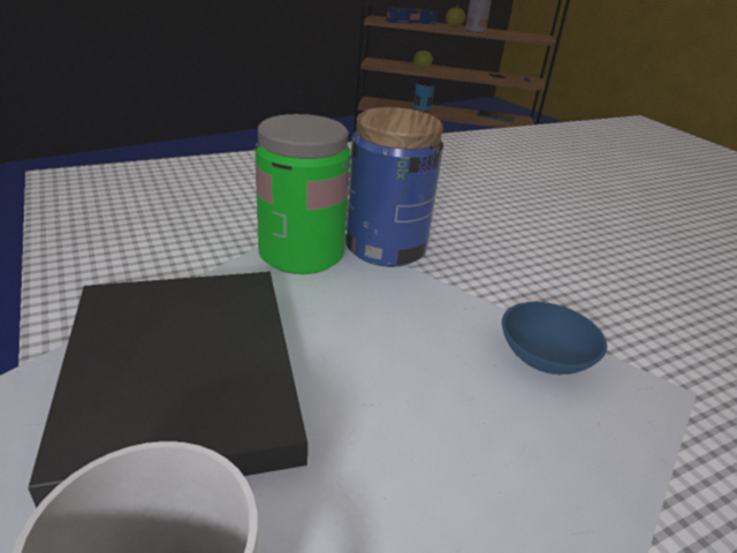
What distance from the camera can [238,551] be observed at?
0.268 metres

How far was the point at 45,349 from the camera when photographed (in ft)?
1.383

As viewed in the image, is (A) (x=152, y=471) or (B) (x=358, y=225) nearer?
(A) (x=152, y=471)

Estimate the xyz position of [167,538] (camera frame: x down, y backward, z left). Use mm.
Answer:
(134, -280, 103)

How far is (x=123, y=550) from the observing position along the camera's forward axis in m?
0.268

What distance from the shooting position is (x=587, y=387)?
0.434 metres

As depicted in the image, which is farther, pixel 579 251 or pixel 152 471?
pixel 579 251

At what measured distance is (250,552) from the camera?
8.13 inches

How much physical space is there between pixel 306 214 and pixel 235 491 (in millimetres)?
296

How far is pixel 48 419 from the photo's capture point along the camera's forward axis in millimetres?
337

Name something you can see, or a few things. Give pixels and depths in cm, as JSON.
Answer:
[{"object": "jar", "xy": [302, 192], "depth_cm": 48.3}, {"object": "box", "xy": [174, 377], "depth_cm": 37.6}, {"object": "bowl", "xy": [553, 338], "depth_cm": 47.7}]

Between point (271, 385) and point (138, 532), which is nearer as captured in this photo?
point (138, 532)

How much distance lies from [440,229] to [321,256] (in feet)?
0.578

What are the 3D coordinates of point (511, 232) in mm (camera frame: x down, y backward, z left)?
(-53, -650, -170)

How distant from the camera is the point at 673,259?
2.049 feet

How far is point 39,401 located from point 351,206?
0.311 meters

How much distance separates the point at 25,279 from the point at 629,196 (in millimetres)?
741

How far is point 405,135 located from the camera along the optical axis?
484 millimetres
